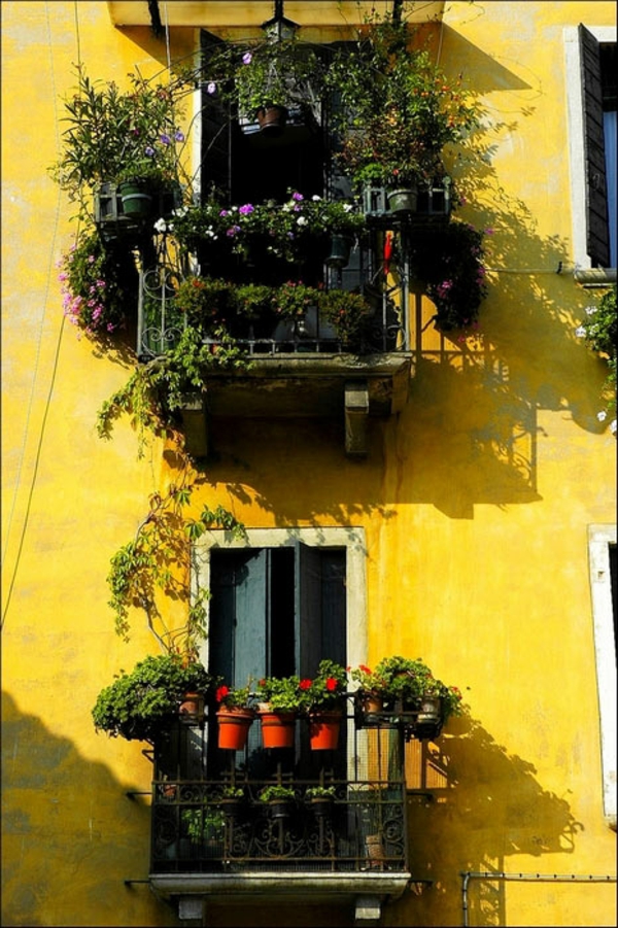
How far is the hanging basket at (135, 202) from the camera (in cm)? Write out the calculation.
Opposite edges: (136, 178), (136, 220)
Physical span ~ 28.5 cm
Span in the image = 220 - 178 = 42 px
Focal length ~ 1730 px
Depth = focal length * physical span / span in the image = 1730 * 28.5 / 42 = 1173.9 cm
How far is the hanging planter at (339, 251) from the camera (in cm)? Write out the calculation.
Opposite edges: (342, 233), (337, 268)
Physical span ~ 24.0 cm
Span in the image = sqrt((342 - 337)**2 + (268 - 233)**2) = 35 px
Depth = focal length * physical span / span in the image = 1730 * 24.0 / 35 = 1186.3 cm
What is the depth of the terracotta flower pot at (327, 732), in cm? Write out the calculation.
Opposite edges: (325, 712), (325, 751)
Physical span ~ 24.8 cm
Span in the image = 751 - 712 = 39 px
Depth = focal length * physical span / span in the image = 1730 * 24.8 / 39 = 1100.1 cm
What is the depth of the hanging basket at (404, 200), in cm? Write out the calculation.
Opposite edges: (387, 201), (417, 201)
Physical span ~ 20.1 cm
Span in the image = 417 - 387 = 30 px
Depth = focal length * physical span / span in the image = 1730 * 20.1 / 30 = 1159.1 cm
